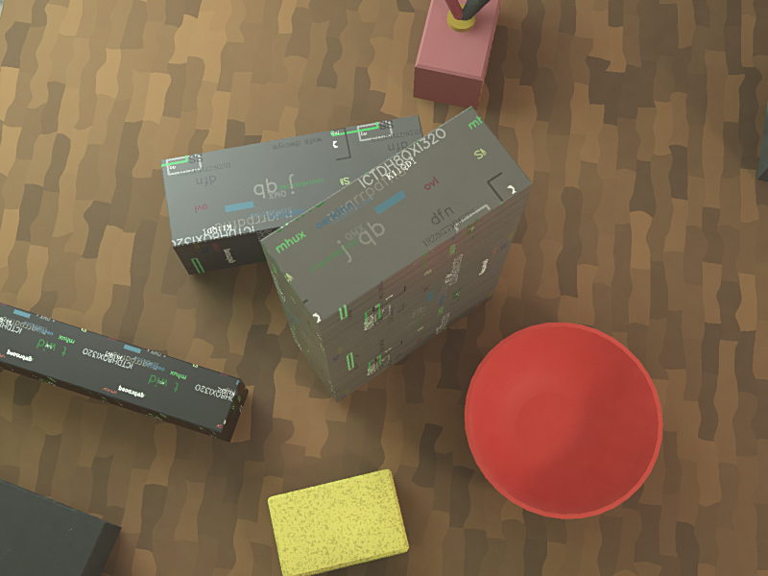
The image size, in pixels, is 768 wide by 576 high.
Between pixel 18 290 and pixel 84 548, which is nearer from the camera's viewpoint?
pixel 84 548

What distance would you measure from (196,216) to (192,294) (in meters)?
0.078

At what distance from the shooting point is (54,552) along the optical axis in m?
0.695

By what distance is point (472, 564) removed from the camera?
0.737 meters

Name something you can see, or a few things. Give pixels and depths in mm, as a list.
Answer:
- sponge (338, 524): 720 mm

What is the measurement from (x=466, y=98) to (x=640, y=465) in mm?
313

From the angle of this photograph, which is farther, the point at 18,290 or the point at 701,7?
the point at 701,7

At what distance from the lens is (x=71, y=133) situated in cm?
83.5

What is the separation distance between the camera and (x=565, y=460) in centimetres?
75.4

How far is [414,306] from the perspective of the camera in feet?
2.155

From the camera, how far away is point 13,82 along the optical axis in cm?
84.8

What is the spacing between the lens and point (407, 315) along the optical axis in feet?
2.185

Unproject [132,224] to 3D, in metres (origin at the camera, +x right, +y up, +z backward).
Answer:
(-0.197, 0.050, -0.812)

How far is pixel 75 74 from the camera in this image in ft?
2.789

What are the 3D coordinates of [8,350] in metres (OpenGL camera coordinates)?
(-0.267, -0.045, -0.737)

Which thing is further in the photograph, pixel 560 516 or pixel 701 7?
pixel 701 7

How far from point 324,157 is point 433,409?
0.202 meters

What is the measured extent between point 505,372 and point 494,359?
2.3 cm
